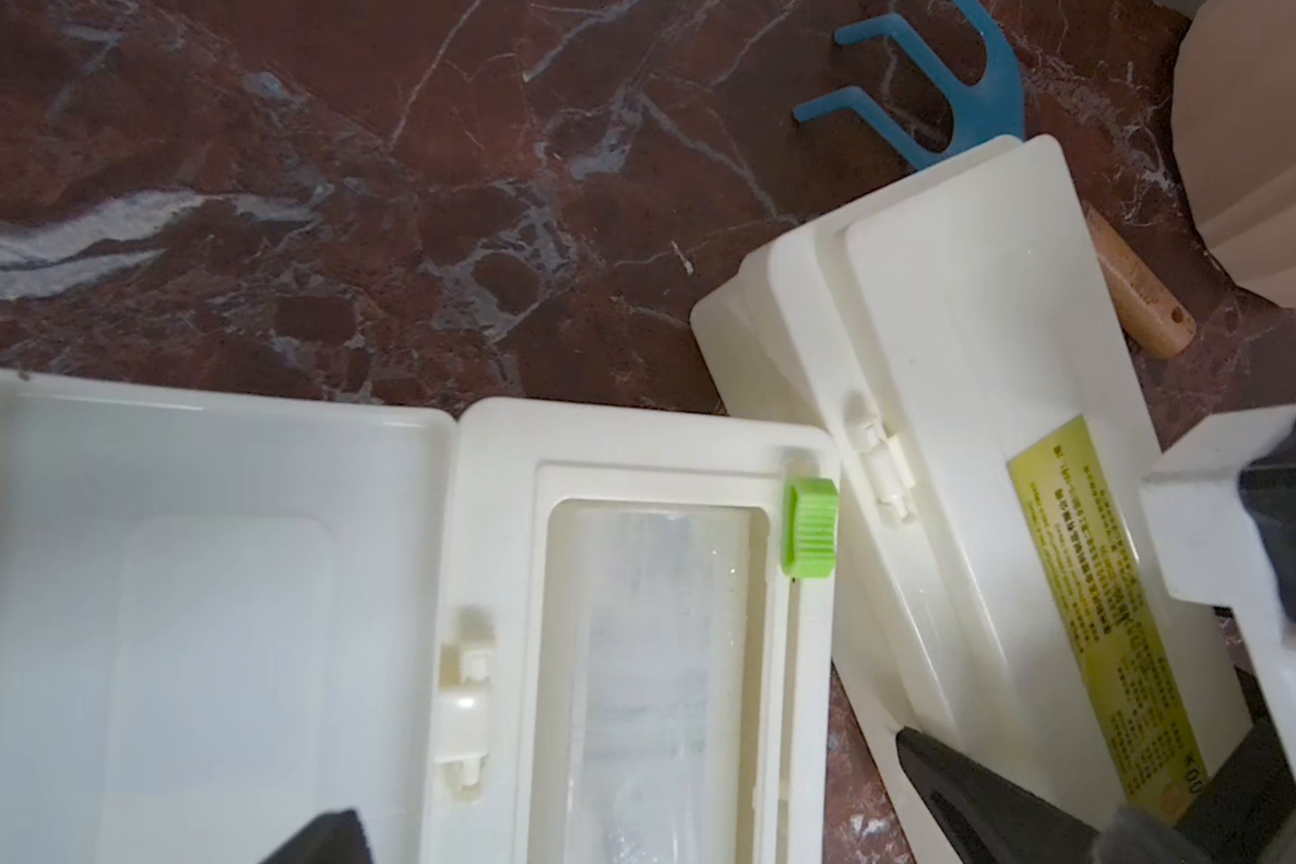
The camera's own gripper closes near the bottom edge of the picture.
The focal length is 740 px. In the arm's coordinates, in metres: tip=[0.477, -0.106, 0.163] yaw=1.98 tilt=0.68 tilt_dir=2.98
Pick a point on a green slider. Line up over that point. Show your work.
Green slider: at (808, 524)
Where the gripper would land: (592, 700)
Offset right in the picture: about 0.046 m
Offset up in the picture: about 0.037 m
Picture right, in the arm's axes = (cos(yaw), sin(yaw)) = (cos(1.98), sin(1.98)) = (-0.398, 0.917)
Picture up, in the arm's axes = (-sin(yaw), cos(yaw)) = (-0.917, -0.398)
Move = offset right * picture right + offset up * picture up = 0.046 * (-0.398, 0.917) + 0.037 * (-0.917, -0.398) = (-0.052, 0.027) m
Target = tip + move = (0.477, -0.106) + (-0.052, 0.027) = (0.425, -0.079) m
Distance to move = sqrt((-0.052)^2 + 0.027^2) = 0.059 m
Lined up to begin with (within 0.02 m)? 0.059 >= 0.02, so no
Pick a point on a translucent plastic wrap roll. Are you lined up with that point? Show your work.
Translucent plastic wrap roll: at (660, 688)
Where the gripper would land: (592, 700)
Offset right in the picture: about 0.016 m
Offset up in the picture: about 0.001 m
Picture right, in the arm's axes = (cos(yaw), sin(yaw)) = (cos(1.98), sin(1.98)) = (-0.398, 0.917)
Picture up, in the arm's axes = (-sin(yaw), cos(yaw)) = (-0.917, -0.398)
Move = offset right * picture right + offset up * picture up = 0.016 * (-0.398, 0.917) + 0.001 * (-0.917, -0.398) = (-0.007, 0.014) m
Target = tip + move = (0.477, -0.106) + (-0.007, 0.014) = (0.470, -0.092) m
Distance to move = sqrt((-0.007)^2 + 0.014^2) = 0.016 m
Lined up (within 0.02 m)? 0.016 < 0.02, so yes
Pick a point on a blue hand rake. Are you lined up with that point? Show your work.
Blue hand rake: at (988, 109)
Where the gripper would land: (592, 700)
Offset right in the picture: about 0.161 m
Offset up in the picture: about 0.182 m
Picture right, in the arm's axes = (cos(yaw), sin(yaw)) = (cos(1.98), sin(1.98)) = (-0.398, 0.917)
Picture up, in the arm's axes = (-sin(yaw), cos(yaw)) = (-0.917, -0.398)
Move = offset right * picture right + offset up * picture up = 0.161 * (-0.398, 0.917) + 0.182 * (-0.917, -0.398) = (-0.231, 0.075) m
Target = tip + move = (0.477, -0.106) + (-0.231, 0.075) = (0.246, -0.031) m
Distance to move = sqrt((-0.231)^2 + 0.075^2) = 0.243 m
Lined up (within 0.02 m)? 0.243 >= 0.02, so no
